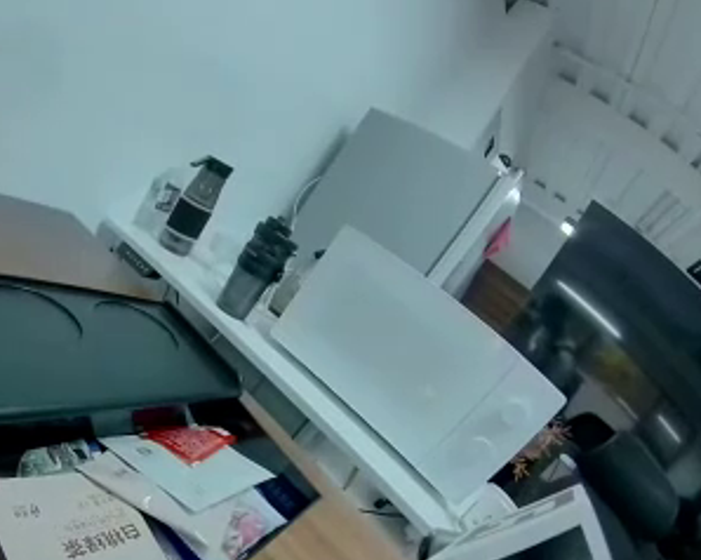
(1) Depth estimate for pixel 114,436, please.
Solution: 18.5 cm
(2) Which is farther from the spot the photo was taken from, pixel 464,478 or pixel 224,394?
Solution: Pixel 464,478
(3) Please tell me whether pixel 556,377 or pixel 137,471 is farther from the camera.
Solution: Pixel 556,377
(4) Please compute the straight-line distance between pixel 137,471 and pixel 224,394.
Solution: 10.9 cm
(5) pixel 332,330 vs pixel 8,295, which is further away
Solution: Pixel 332,330
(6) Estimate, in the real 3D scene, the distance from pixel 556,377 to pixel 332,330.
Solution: 89.3 cm
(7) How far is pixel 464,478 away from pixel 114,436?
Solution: 52.2 cm
